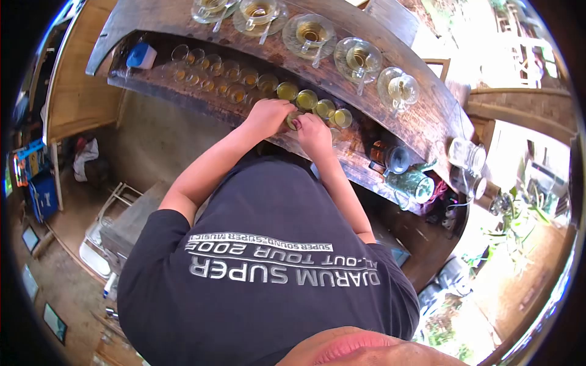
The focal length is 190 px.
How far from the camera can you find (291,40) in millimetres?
384

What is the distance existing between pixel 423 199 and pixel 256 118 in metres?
0.606

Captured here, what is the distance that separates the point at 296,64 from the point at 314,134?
0.190m

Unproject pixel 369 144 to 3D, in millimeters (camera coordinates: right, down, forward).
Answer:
(281, -141, 683)

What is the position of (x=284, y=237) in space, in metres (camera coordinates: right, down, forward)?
(-0.016, 0.080, 0.259)

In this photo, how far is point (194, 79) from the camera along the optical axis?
0.502 meters

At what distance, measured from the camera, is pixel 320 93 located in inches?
22.81

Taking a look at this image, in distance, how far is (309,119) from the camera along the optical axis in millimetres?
467

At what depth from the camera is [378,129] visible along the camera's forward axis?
2.207 ft

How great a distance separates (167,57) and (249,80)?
0.334 meters

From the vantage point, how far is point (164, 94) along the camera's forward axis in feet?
1.623

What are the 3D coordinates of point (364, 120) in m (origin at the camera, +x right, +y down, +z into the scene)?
(0.254, -0.224, 0.642)

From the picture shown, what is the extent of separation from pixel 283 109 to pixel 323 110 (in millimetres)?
204

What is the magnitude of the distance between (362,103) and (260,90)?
0.993 ft

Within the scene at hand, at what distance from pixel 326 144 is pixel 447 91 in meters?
0.792

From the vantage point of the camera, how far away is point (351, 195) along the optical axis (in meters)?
0.489

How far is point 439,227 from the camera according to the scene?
36.50 inches

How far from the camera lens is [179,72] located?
0.474 metres
